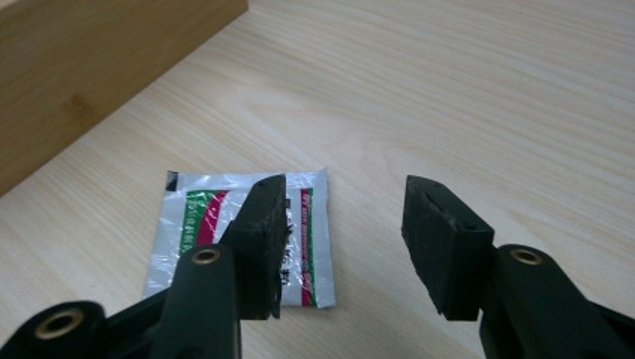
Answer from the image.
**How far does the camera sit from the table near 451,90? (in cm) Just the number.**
20.5

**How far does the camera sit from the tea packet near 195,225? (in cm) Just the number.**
16.1

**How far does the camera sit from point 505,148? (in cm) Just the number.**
18.0

